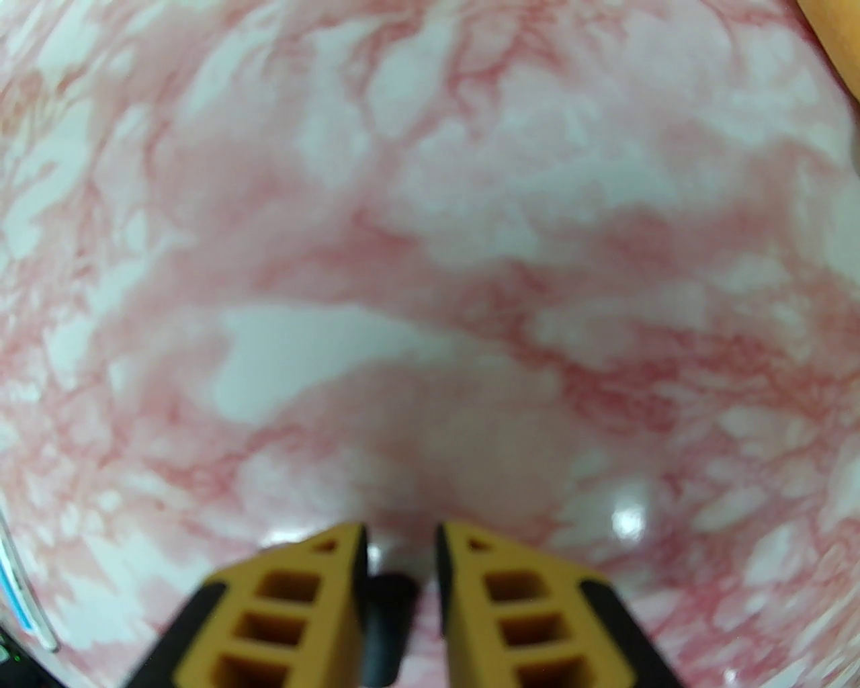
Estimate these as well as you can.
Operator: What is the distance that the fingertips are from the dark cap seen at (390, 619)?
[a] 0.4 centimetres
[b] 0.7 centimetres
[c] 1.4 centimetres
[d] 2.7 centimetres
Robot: d
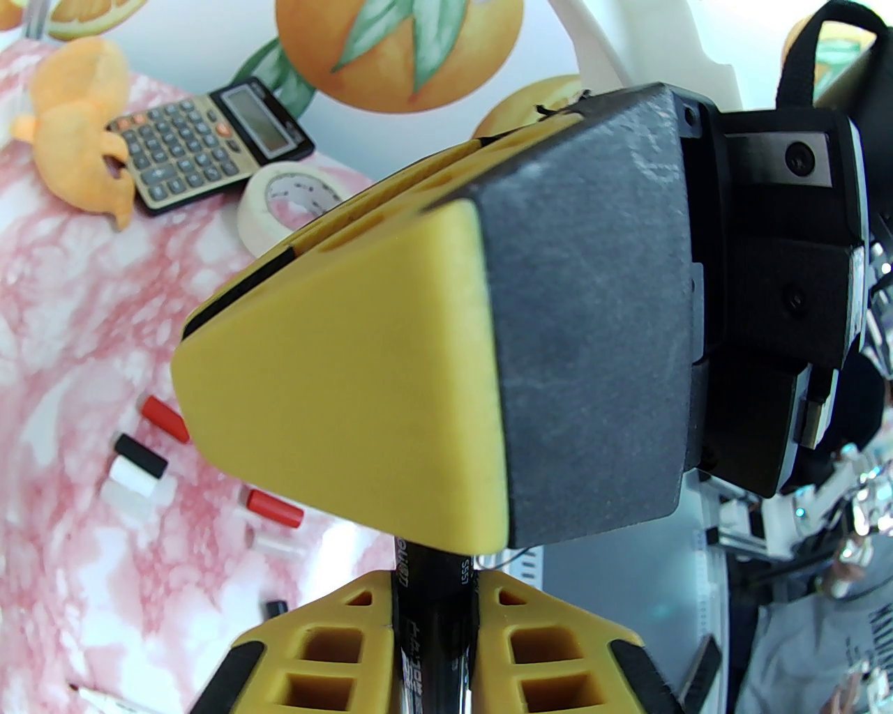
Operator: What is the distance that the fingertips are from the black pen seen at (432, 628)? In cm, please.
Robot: 1.3 centimetres.
